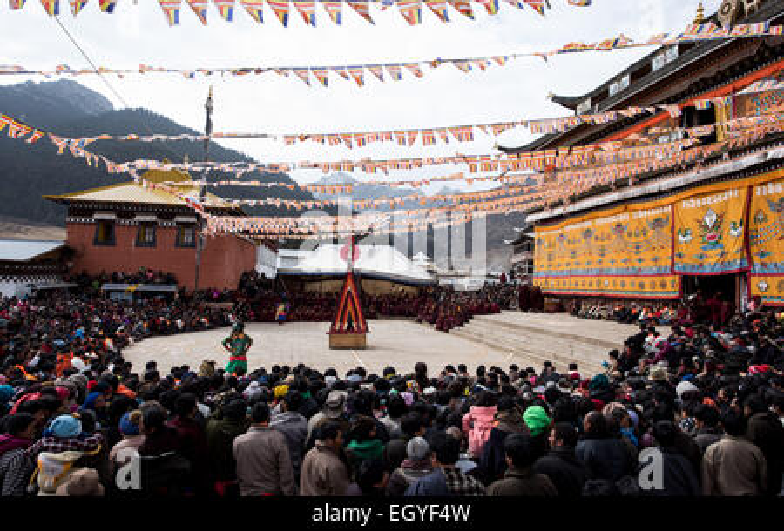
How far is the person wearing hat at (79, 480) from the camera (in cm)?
261.9
